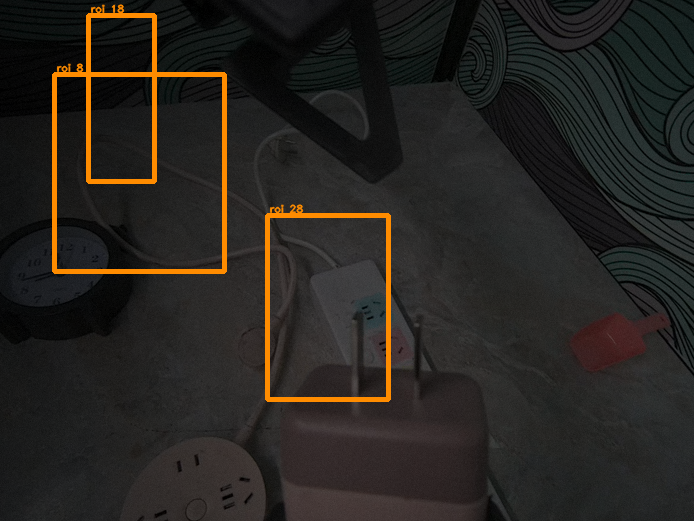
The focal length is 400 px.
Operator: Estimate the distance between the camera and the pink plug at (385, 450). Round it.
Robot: approx. 7 cm
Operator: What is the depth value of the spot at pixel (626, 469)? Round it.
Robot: approx. 38 cm
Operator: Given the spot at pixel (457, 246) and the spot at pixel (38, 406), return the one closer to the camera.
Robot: the spot at pixel (38, 406)
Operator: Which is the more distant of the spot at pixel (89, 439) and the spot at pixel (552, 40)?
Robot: the spot at pixel (552, 40)
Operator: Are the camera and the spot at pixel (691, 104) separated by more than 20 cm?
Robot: yes
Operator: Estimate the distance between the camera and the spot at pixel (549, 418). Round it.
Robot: approx. 41 cm
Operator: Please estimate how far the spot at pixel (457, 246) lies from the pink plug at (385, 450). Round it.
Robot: approx. 49 cm
